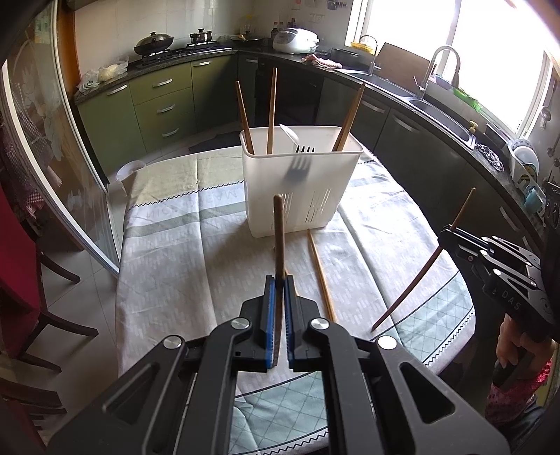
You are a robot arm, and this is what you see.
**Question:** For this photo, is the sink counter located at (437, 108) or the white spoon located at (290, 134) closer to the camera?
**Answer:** The white spoon is nearer the lens.

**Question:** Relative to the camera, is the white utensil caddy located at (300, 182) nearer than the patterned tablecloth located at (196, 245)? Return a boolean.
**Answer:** true

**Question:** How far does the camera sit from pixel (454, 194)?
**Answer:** Maybe 68.4 cm.

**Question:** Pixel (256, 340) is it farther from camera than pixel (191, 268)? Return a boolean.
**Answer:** false

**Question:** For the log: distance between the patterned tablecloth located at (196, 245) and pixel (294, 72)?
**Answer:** Best guess: 119.6 cm.

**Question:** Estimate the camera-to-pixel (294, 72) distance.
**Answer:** Somewhere near 102.0 cm.

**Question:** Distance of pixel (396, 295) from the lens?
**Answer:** It's about 29.5 cm away.

